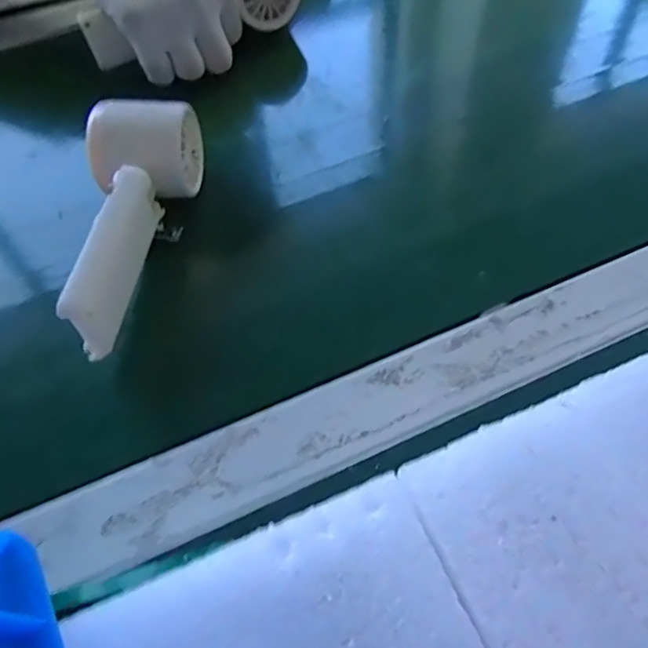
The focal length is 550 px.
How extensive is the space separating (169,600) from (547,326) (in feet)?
0.70

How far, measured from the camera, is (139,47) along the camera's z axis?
389 mm

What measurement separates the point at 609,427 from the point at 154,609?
0.18 m

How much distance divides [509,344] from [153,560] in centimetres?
19.4

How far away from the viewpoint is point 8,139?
0.65 m

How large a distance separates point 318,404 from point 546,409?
10.2 centimetres

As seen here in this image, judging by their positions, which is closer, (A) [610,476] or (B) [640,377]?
(A) [610,476]

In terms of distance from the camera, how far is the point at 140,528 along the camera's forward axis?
9.41 inches

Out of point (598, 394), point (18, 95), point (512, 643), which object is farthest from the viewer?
point (18, 95)

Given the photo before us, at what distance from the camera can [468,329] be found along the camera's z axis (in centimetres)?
28.4

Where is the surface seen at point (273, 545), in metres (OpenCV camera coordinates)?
(-0.018, 0.081, 0.201)

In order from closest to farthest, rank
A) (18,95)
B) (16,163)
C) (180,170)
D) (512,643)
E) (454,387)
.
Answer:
(512,643), (454,387), (180,170), (18,95), (16,163)

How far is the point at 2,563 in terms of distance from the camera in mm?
190

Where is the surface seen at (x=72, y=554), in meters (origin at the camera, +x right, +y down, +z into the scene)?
(-0.106, 0.097, 0.233)

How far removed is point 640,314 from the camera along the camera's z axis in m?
0.28

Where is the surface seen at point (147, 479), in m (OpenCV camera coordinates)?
(-0.080, 0.070, 0.248)

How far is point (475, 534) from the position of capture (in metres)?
0.20

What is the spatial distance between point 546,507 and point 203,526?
0.14 m

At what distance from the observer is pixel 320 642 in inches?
7.16

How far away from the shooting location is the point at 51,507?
24.5 centimetres

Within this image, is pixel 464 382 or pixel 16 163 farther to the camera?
pixel 16 163

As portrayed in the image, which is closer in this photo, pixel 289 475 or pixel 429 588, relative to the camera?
pixel 429 588

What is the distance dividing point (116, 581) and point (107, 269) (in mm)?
141
